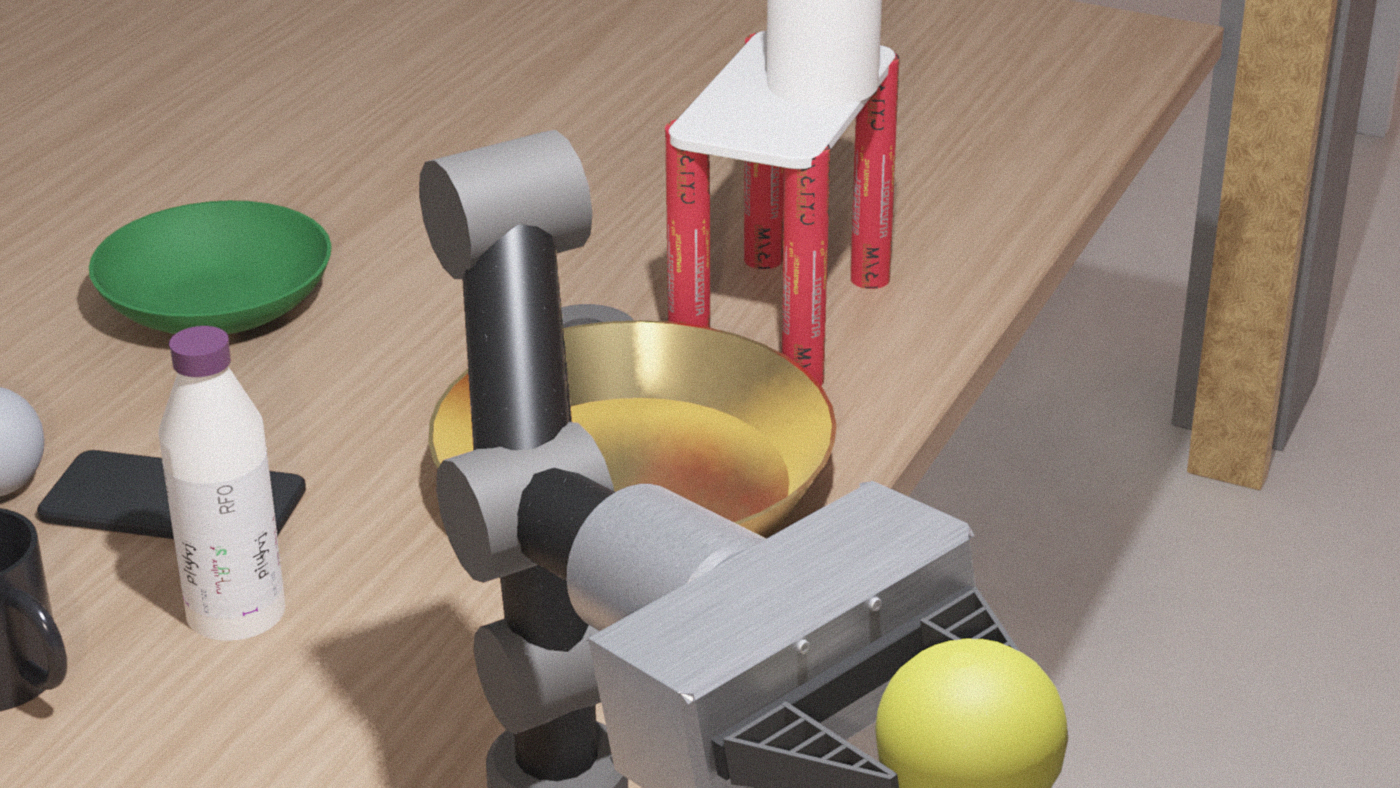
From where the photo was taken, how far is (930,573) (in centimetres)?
85.5

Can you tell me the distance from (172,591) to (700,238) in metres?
0.39

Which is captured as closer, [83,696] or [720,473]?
[83,696]

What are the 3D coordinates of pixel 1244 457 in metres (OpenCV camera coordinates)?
(0.643, 0.075, 2.809)

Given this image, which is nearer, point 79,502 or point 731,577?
point 731,577

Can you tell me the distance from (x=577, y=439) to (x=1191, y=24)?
45.90 inches

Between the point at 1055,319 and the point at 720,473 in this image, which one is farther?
the point at 1055,319

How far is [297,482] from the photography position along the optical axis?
1414 millimetres

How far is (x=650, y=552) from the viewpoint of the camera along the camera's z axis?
887mm

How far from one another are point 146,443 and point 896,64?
534mm

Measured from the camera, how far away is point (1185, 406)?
2922 mm

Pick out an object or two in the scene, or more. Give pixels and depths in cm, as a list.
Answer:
- mug (26, 617): 123.5 cm

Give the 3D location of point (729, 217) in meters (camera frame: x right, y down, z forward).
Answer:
(0.021, -0.127, 1.712)

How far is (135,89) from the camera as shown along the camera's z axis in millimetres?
1902

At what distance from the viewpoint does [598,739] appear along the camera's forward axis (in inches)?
46.24

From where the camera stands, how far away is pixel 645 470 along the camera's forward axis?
1.43m

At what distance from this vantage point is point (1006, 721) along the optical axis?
763 millimetres

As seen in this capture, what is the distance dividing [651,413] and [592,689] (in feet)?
1.27
